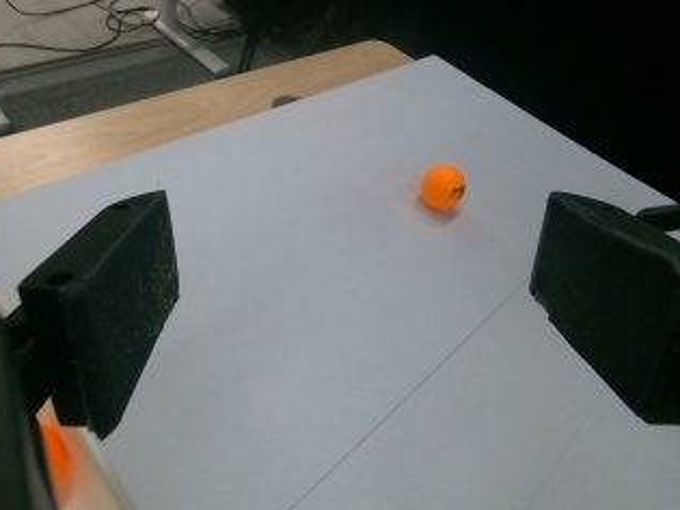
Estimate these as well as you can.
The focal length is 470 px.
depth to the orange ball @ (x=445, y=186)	40.9 centimeters
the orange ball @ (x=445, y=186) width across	3.7 centimeters
